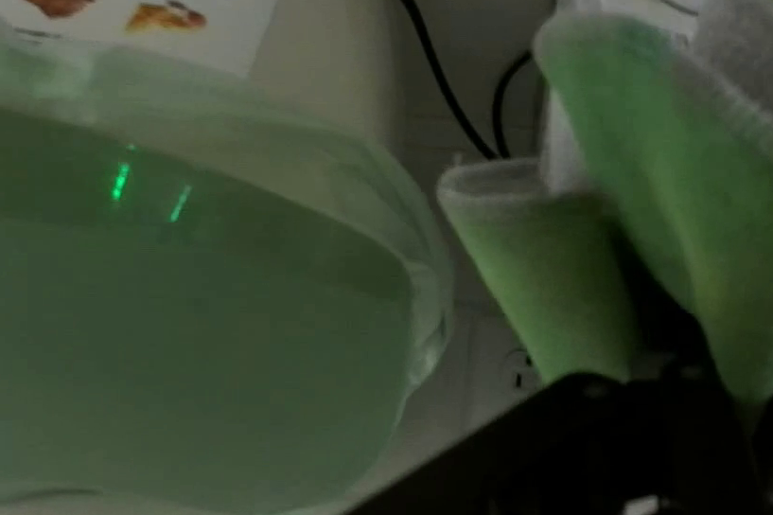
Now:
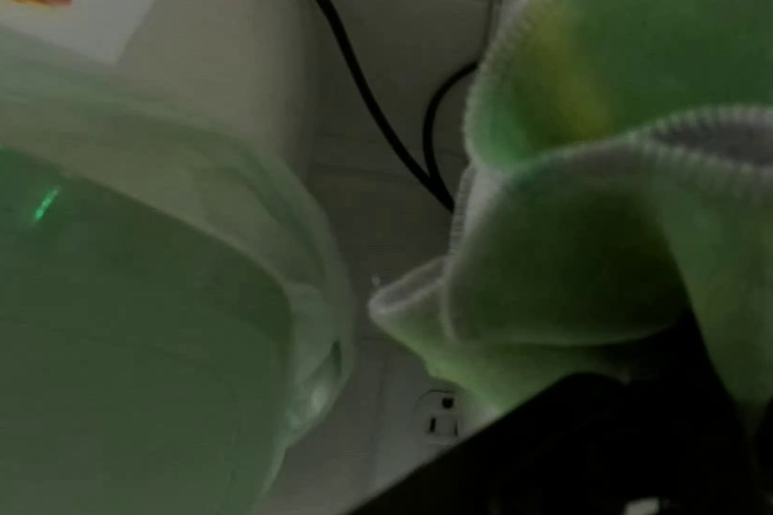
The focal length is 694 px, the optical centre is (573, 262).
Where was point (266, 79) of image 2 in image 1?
[367, 77]
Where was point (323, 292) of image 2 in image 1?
[431, 267]
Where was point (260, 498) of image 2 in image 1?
[384, 445]
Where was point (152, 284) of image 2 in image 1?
[302, 268]
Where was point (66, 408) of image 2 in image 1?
[233, 372]
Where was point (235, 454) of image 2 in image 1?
[365, 408]
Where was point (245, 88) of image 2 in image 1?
[351, 88]
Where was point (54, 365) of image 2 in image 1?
[225, 337]
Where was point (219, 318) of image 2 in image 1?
[354, 294]
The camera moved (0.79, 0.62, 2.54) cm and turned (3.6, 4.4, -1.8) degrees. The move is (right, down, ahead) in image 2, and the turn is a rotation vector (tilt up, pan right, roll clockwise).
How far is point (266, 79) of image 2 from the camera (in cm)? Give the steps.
In image 1: (367, 77)
Lens distortion: small
Without the rotation = (367, 77) rotated by (-3.6, -4.4, 1.8) degrees = (317, 112)
Parallax in x = 317 - 266 = 51 px
Pixels from centre = 317 - 573 = -256 px
Depth = (focal length · move right - pixels from centre · move ahead) / parallax = (694 · 0.79 - (-256) · 2.54) / 51 = (548.26 - (-650.24)) / 51 = 1198.5 / 51 = 23.5 cm
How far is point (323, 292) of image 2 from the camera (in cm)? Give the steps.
In image 1: (431, 267)
Lens distortion: small
Without the rotation = (431, 267) rotated by (-3.6, -4.4, 1.8) degrees = (373, 306)
Parallax in x = 373 - 323 = 50 px
Pixels from centre = 373 - 573 = -200 px
Depth = (focal length · move right - pixels from centre · move ahead) / parallax = (694 · 0.79 - (-200) · 2.54) / 50 = (548.26 - (-508)) / 50 = 1056.26 / 50 = 21.1 cm
